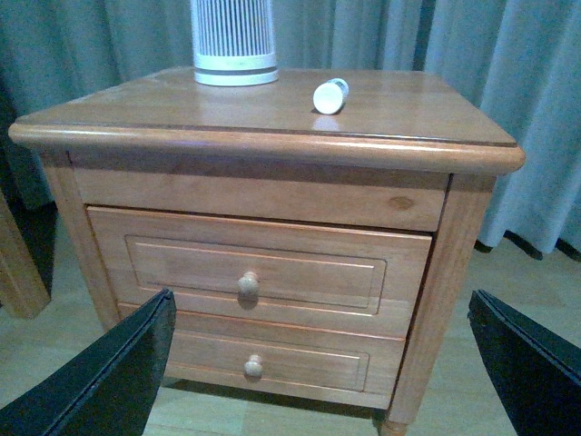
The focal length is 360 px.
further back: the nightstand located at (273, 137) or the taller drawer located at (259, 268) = taller drawer
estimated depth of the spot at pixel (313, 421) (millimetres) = 616
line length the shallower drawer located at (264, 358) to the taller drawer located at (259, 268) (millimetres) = 160
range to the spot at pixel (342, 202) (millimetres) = 352
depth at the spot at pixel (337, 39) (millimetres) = 821
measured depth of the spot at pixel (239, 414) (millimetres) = 626
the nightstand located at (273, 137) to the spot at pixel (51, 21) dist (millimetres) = 1017
